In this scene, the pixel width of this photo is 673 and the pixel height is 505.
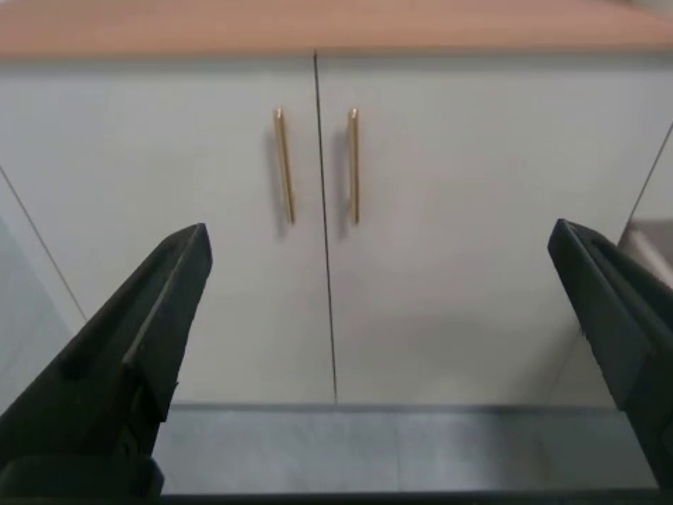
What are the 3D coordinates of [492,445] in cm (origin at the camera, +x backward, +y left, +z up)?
(-91.0, -32.1, -39.6)

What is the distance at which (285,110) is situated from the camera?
1.698 feet

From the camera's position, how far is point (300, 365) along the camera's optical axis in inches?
31.81

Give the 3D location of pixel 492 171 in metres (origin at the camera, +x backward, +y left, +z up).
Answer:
(-0.558, -0.193, 0.099)

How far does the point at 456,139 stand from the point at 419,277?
0.219 meters

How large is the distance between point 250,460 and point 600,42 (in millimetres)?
901

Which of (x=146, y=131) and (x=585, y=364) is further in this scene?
(x=585, y=364)

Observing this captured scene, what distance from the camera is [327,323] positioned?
738mm

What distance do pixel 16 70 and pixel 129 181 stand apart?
0.162 metres

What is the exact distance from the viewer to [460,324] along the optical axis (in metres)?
0.732

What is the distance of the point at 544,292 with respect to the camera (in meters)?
0.681

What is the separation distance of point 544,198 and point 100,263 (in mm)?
625

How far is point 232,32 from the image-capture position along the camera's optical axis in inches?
18.46

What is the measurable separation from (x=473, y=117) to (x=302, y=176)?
21.4 cm

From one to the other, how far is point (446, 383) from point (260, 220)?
474 mm

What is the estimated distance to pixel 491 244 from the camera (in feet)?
2.057

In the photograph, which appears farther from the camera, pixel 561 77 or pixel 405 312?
pixel 405 312

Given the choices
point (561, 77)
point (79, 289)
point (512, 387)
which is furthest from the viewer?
point (512, 387)

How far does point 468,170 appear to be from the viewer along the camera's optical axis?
55.7 cm

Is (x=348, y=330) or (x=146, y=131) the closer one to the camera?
(x=146, y=131)

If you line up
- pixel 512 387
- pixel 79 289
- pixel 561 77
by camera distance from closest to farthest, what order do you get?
pixel 561 77 < pixel 79 289 < pixel 512 387

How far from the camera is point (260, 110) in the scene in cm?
51.8

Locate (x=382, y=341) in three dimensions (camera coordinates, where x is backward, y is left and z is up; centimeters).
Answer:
(-76.2, -7.7, -15.1)
